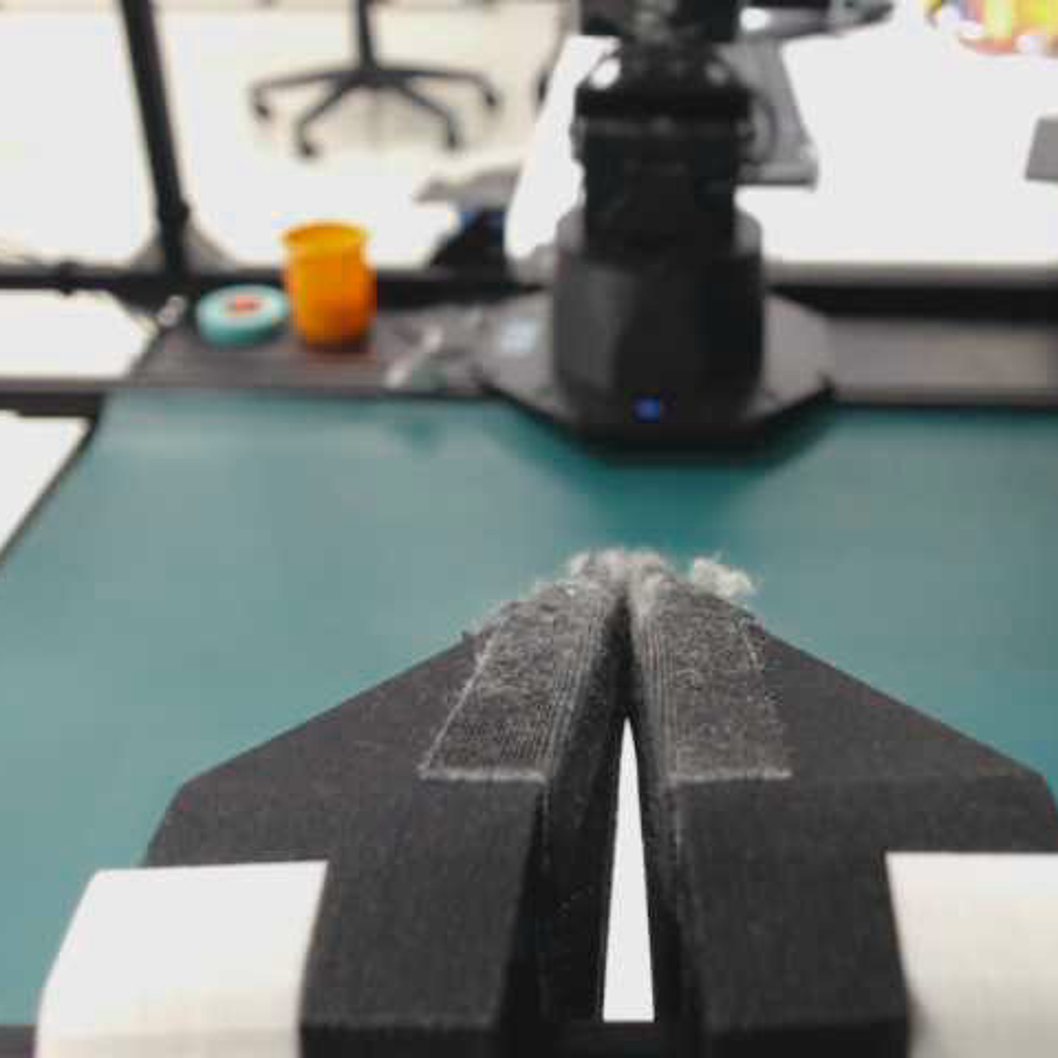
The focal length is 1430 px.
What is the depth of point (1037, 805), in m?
0.081
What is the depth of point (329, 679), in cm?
63.0
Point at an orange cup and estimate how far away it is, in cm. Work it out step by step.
Location: (329, 274)
Opposite edges: (324, 222), (335, 345)
Apparent size = √((335 − 324)² + (345 − 222)²) = 123 px
Physical size ≈ 9.1 cm
Depth = focal length × physical size / apparent size = 1430 × 9.1 / 123 = 105.8 cm
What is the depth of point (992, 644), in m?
0.659
